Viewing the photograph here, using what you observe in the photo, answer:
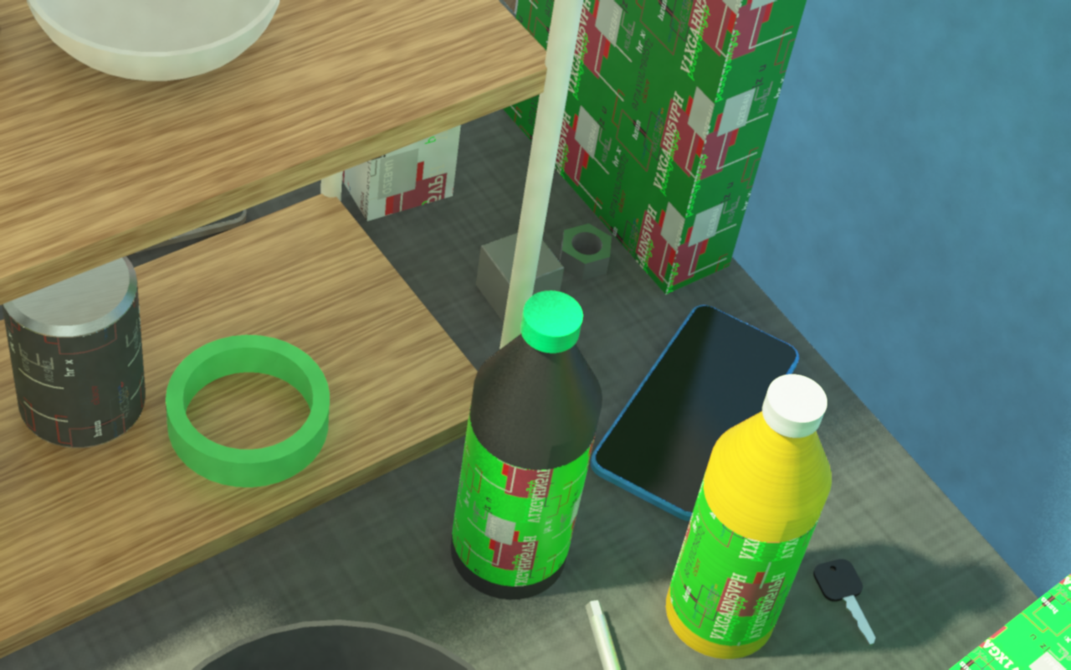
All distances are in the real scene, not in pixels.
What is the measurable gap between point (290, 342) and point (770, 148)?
598 mm

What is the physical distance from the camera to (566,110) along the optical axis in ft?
4.12

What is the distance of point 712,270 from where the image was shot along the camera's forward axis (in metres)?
1.25

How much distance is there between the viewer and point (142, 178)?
0.85m

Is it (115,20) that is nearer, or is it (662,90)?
(115,20)

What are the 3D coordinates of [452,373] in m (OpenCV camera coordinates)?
(-0.052, 0.024, 1.153)

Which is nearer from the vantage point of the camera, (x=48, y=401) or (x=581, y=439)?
(x=581, y=439)

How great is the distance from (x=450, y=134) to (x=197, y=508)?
31.2 centimetres

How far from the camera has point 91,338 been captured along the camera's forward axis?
39.79 inches

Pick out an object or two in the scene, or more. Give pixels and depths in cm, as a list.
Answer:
- nut [587,242]: 125.1 cm

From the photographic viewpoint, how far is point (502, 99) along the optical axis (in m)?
0.92

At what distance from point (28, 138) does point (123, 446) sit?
0.28 meters

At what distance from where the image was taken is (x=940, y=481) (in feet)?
5.15

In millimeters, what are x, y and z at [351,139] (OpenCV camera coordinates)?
(-88, -93, 880)

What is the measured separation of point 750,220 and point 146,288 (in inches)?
26.47

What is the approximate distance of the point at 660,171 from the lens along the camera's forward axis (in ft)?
3.89

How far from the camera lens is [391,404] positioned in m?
1.13

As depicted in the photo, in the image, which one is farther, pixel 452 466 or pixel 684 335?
pixel 684 335
